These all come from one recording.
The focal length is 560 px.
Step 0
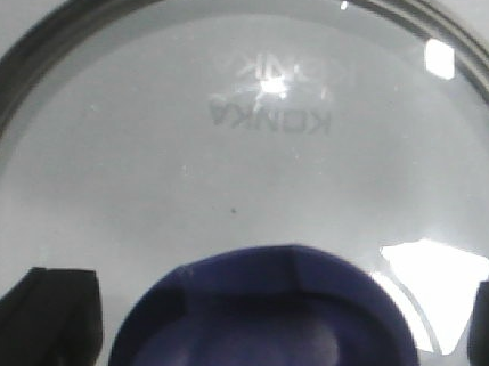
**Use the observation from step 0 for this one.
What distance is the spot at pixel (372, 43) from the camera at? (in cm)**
approx. 14.9 cm

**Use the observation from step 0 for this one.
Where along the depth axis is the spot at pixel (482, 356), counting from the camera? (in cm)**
approx. 9.5 cm

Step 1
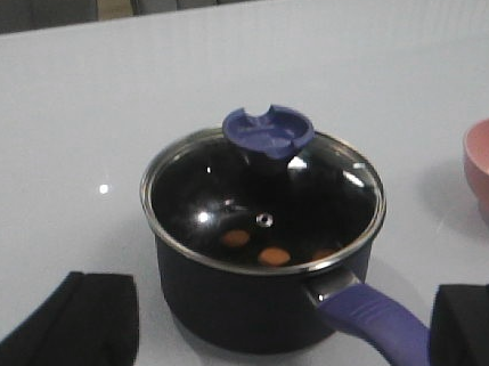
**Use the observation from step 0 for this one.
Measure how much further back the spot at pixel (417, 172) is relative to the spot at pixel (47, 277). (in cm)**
approx. 5.7 cm

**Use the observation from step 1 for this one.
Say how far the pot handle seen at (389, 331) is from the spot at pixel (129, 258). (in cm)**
approx. 24.3 cm

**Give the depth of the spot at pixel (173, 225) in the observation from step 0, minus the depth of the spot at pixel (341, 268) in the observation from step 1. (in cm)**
-18.2 cm

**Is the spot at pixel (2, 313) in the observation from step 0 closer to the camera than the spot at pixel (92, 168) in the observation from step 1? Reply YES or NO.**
YES

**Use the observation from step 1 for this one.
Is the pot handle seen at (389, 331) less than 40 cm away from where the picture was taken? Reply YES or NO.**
YES

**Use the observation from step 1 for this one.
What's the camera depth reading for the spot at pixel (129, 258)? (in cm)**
approx. 46.2 cm

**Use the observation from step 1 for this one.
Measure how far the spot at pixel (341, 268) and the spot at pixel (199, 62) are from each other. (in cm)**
approx. 48.9 cm

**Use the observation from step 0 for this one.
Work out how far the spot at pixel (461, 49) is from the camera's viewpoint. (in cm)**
approx. 14.7 cm

